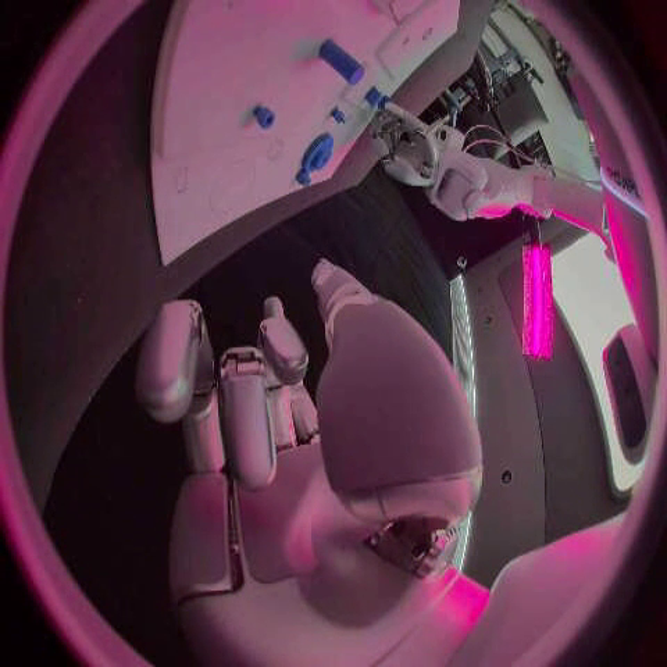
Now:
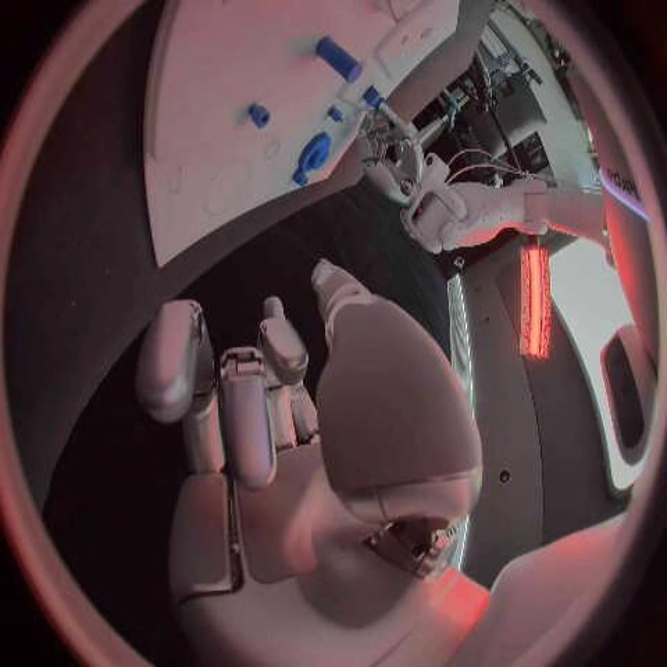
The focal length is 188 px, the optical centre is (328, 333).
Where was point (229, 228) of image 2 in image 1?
[234, 228]
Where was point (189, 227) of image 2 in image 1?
[194, 226]
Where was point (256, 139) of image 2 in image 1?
[260, 140]
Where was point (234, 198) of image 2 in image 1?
[238, 197]
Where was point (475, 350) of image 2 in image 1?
[478, 351]
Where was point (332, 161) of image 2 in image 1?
[335, 162]
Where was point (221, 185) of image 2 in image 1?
[226, 185]
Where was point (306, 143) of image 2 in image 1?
[309, 144]
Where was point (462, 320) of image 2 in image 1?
[463, 320]
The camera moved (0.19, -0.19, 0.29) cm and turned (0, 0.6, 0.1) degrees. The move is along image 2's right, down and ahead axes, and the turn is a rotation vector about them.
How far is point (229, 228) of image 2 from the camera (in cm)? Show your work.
Same point in image 1: (234, 228)
Lens distortion: too large to triangulate
Depth ≈ 24.7 cm
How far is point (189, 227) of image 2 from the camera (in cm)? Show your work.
Same point in image 1: (194, 226)
Lens distortion: too large to triangulate
Depth ≈ 15.4 cm
